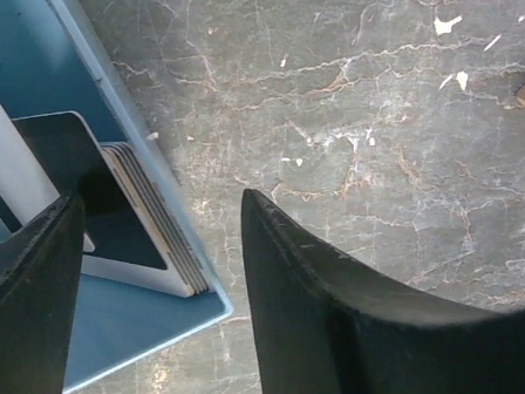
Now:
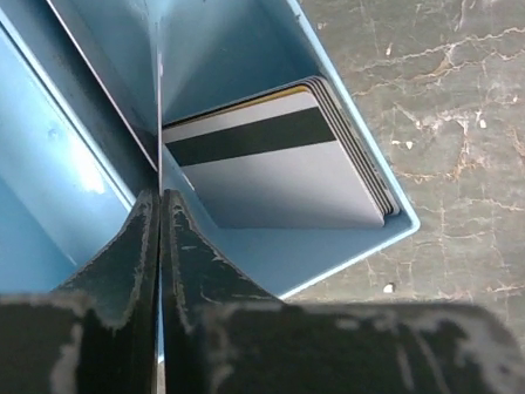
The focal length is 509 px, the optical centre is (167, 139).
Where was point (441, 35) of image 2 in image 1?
[338, 48]
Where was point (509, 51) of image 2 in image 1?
[402, 68]
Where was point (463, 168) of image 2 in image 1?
[350, 185]
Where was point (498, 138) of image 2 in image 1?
[385, 156]
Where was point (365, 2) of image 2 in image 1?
[260, 7]
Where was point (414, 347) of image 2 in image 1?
on the gripper
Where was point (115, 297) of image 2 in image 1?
on the gripper
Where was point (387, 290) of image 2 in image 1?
hidden
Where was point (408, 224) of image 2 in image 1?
moved
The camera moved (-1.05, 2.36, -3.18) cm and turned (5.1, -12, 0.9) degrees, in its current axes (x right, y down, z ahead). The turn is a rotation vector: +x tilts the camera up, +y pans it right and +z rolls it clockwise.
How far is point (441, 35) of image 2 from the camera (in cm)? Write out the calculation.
Match in image 1: (338, 48)
Lens distortion: small
With the camera's turn undone = (338, 48) rotated by (-5.1, 12, -0.9) degrees = (463, 84)
Shift in y = 84 - 35 = 49 px
Pixels from centre = 84 - 139 = -55 px
Depth = (focal length * move down - pixels from centre * move ahead) / shift = (509 * 2.36 - (-55) * (-3.18)) / 49 = (1201.24 - 174.9) / 49 = 1026.34 / 49 = 20.9 cm
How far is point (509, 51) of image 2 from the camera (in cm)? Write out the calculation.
Match in image 1: (402, 68)
Lens distortion: small
With the camera's turn undone = (402, 68) rotated by (-5.1, 12, -0.9) degrees = (543, 103)
Shift in y = 103 - 51 = 52 px
Pixels from centre = 103 - 139 = -36 px
Depth = (focal length * move down - pixels from centre * move ahead) / shift = (509 * 2.36 - (-36) * (-3.18)) / 52 = (1201.24 - 114.48) / 52 = 1086.76 / 52 = 20.9 cm
